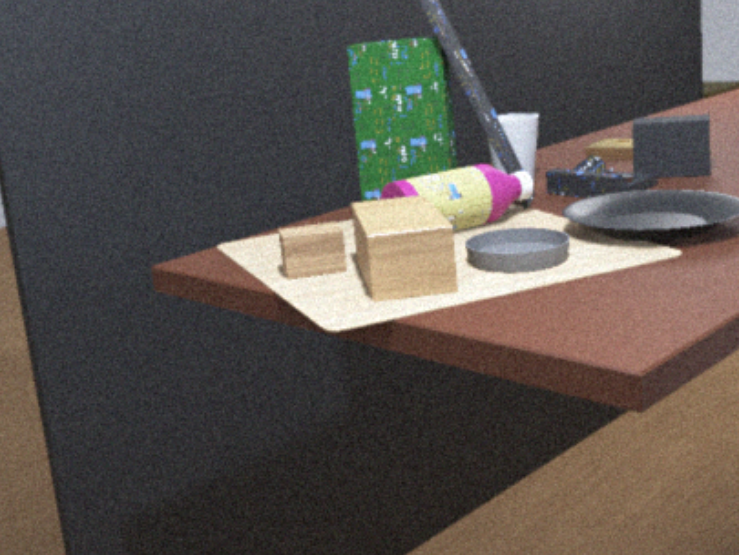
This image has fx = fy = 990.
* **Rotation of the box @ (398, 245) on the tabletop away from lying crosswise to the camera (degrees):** 83
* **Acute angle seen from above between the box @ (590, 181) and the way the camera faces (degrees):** 36
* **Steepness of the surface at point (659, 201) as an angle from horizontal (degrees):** 25
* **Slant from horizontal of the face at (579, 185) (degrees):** 89
